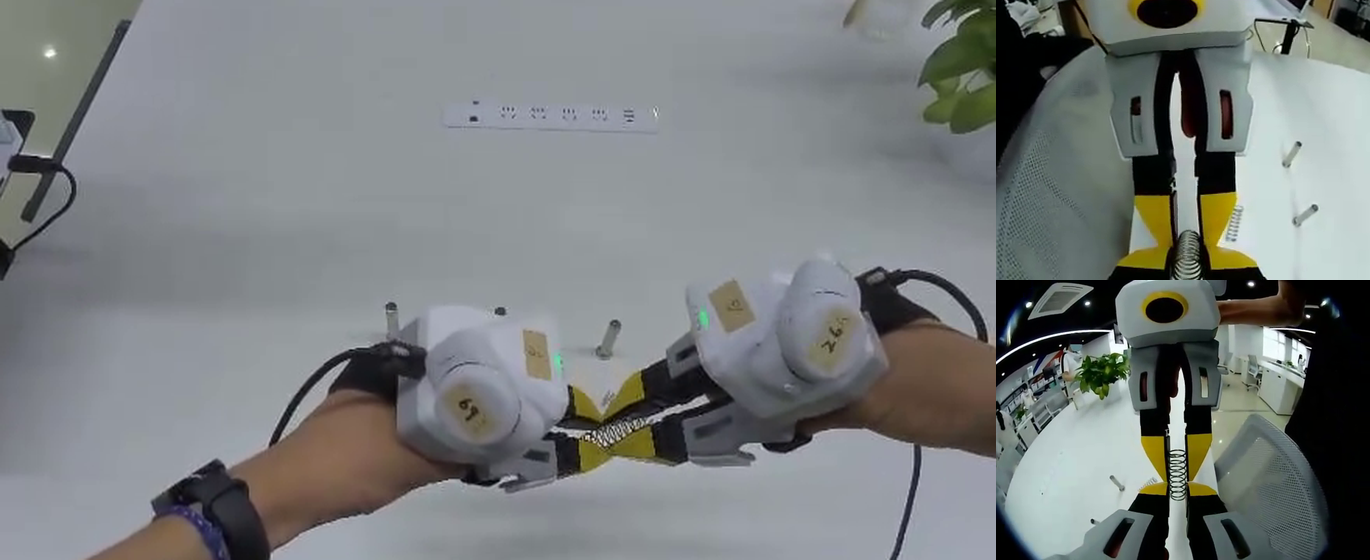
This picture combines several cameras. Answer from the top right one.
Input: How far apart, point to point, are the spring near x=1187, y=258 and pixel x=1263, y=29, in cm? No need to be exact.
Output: approximately 317 cm
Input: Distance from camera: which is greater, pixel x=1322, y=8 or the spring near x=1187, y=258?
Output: pixel x=1322, y=8
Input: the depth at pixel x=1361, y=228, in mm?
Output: approximately 255 mm
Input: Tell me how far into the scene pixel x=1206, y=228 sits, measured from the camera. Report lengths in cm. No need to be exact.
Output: approximately 12 cm
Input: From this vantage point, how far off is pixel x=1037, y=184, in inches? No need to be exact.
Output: approximately 9 in
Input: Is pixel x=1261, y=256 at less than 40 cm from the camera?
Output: yes
